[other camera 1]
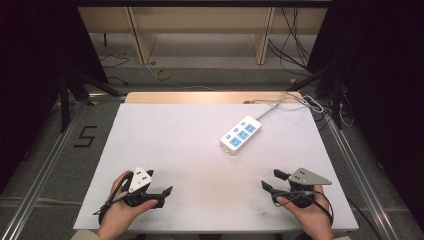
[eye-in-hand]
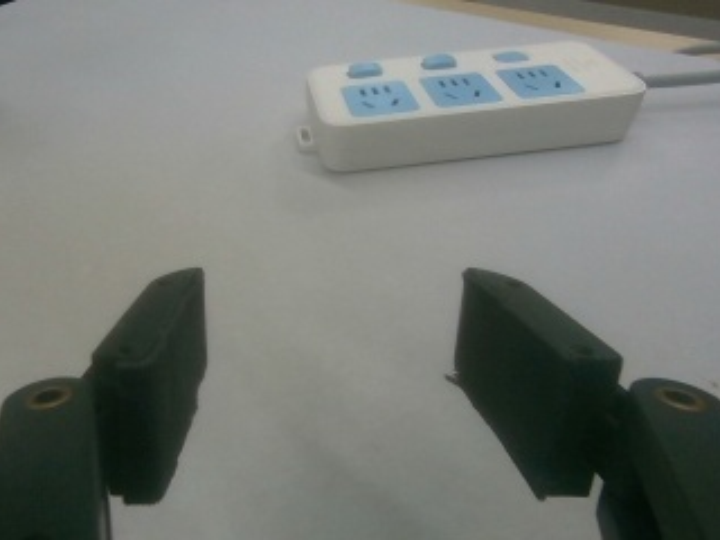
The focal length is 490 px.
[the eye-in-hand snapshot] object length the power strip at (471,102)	0.168 m
